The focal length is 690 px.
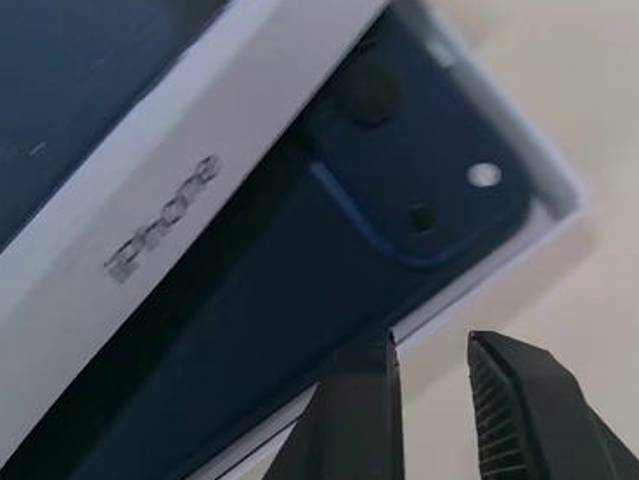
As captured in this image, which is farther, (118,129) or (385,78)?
(385,78)

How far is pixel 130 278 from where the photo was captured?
0.141 metres

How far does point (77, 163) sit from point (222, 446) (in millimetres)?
70

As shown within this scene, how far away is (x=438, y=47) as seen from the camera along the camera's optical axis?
0.186m

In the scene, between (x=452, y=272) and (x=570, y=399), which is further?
(x=452, y=272)

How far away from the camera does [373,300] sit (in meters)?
0.165

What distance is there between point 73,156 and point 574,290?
0.126 m

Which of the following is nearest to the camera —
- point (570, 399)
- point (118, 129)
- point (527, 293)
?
point (570, 399)

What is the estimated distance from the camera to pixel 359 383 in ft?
0.250

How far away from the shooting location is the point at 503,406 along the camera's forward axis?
0.241ft

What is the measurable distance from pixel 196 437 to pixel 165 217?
0.170ft

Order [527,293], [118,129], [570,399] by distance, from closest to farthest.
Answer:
[570,399]
[118,129]
[527,293]

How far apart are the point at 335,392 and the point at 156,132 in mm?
69

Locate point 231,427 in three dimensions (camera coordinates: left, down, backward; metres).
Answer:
(0.020, 0.043, -0.156)

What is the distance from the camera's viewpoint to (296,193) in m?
0.170

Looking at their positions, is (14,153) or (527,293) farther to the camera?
(527,293)

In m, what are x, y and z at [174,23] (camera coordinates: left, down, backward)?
(0.027, -0.040, -0.134)

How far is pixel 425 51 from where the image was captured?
185 millimetres

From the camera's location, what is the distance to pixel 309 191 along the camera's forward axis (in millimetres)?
171

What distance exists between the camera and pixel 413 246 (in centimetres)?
16.8

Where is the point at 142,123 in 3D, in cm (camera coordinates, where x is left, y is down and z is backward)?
(3.1, -2.0, -12.6)

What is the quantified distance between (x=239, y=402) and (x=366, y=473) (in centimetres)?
9.8
